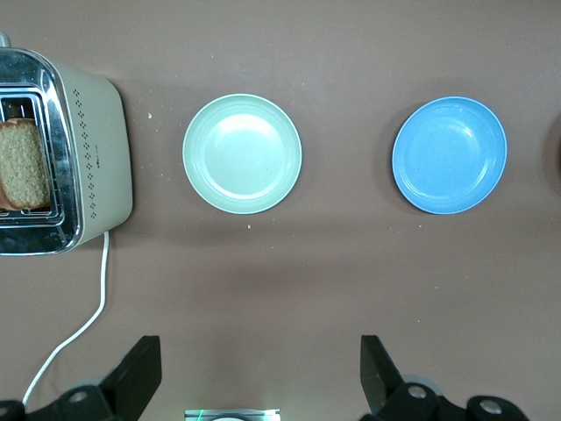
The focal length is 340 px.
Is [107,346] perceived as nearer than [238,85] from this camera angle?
No

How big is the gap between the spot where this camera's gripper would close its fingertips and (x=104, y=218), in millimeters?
417

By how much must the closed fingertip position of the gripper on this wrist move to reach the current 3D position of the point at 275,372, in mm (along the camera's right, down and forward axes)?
(-5, 256, 517)

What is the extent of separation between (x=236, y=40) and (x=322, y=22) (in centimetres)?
14.2

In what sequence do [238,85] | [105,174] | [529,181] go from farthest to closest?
[529,181]
[238,85]
[105,174]

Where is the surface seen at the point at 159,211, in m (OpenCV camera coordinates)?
(-0.221, -0.005, 0.607)

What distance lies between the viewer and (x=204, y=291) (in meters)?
0.641

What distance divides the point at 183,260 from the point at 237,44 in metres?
0.385

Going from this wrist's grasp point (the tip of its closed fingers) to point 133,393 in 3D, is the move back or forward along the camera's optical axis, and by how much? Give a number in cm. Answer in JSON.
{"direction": "back", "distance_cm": 4.1}

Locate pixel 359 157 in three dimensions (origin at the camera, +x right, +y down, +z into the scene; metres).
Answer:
(0.133, -0.099, 0.593)

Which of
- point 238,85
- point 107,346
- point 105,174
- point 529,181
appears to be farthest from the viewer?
point 107,346

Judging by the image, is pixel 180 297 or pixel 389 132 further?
pixel 180 297

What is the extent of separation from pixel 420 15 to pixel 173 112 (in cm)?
43.6

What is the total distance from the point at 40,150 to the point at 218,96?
272 mm

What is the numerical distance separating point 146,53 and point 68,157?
9.57 inches

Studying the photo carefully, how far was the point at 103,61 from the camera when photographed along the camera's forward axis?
0.552m

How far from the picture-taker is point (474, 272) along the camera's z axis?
643 mm

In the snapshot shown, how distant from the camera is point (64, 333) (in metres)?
0.654

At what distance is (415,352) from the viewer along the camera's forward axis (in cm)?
67.8

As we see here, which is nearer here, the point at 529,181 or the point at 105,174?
the point at 105,174

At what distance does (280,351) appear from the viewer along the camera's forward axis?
67.1 centimetres

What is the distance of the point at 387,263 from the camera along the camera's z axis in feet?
2.086

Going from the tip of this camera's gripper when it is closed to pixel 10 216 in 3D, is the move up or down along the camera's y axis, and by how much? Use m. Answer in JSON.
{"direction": "up", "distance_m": 0.060}

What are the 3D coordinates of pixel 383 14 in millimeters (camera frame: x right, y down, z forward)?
(162, -324, 546)

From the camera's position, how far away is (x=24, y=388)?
26.70 inches

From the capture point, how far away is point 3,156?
37.5cm

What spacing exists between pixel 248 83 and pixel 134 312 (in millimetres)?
473
